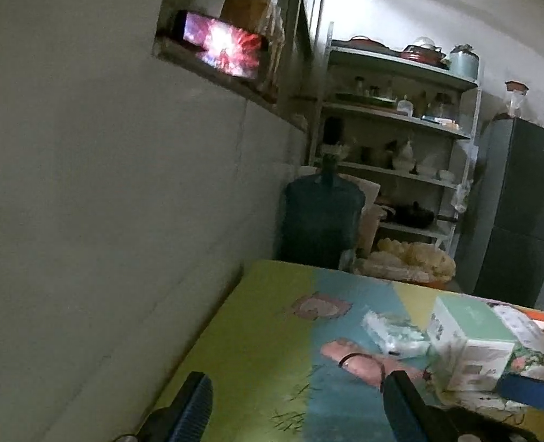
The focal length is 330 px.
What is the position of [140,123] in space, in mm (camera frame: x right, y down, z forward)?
(-85, -67, 198)

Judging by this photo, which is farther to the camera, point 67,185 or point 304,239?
point 304,239

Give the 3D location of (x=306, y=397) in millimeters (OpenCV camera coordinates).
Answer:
(28, 147, 248)

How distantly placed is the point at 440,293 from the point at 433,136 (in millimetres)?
1939

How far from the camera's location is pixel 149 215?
228 millimetres

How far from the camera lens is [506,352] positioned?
236 millimetres

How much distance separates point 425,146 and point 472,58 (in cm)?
74.4

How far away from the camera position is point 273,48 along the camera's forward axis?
523 millimetres

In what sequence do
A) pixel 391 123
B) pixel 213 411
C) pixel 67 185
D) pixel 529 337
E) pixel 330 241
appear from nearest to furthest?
1. pixel 67 185
2. pixel 213 411
3. pixel 529 337
4. pixel 330 241
5. pixel 391 123

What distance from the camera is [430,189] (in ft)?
7.057

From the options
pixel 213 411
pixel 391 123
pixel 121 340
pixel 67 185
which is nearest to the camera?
pixel 67 185

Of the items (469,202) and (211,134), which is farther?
(469,202)

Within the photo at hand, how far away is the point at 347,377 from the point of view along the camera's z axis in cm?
27.5

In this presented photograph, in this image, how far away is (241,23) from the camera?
37.6 centimetres

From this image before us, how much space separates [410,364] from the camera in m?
0.290

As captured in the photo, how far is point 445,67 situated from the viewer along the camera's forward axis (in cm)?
182.7

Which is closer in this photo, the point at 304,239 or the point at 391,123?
the point at 304,239

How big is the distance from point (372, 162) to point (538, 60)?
73.39 inches

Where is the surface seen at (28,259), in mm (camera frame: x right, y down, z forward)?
(-105, 10, 113)

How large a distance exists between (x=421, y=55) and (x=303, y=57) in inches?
30.52

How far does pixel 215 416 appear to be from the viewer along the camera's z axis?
0.719ft

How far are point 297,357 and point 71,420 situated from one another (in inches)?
8.85

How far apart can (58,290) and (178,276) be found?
0.520ft
